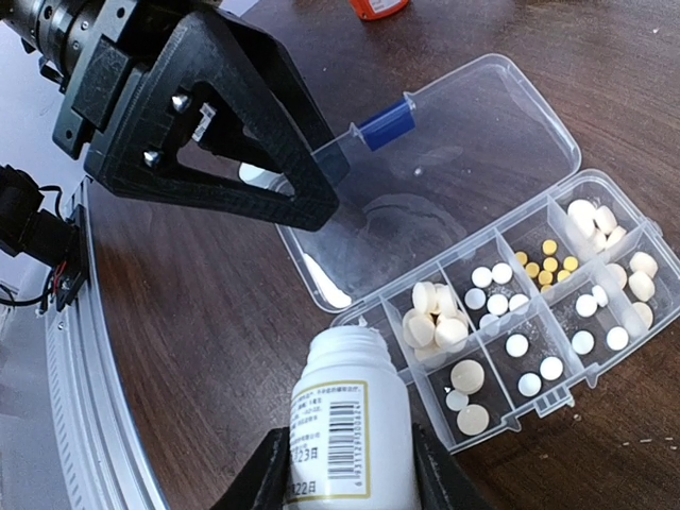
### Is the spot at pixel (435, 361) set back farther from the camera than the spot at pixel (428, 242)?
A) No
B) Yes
A

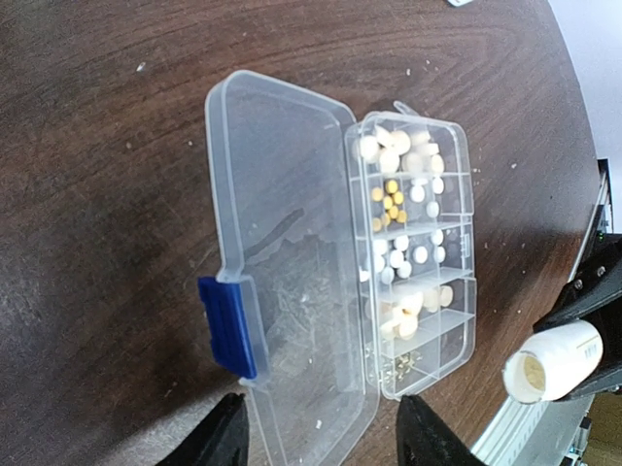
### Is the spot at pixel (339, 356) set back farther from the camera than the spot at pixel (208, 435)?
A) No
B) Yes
B

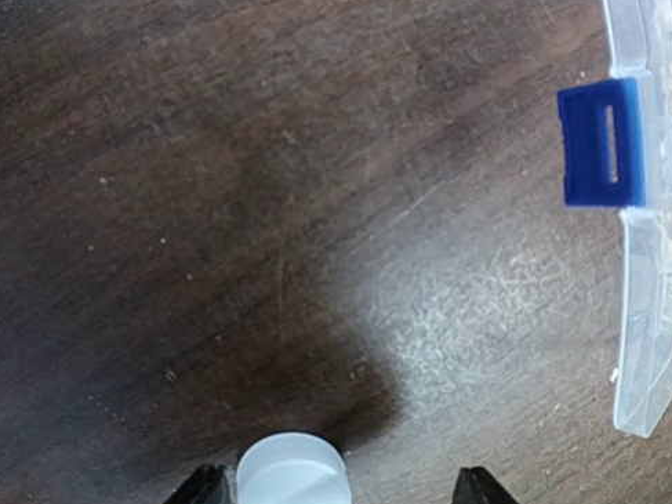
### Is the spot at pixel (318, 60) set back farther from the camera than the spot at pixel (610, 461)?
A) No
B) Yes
A

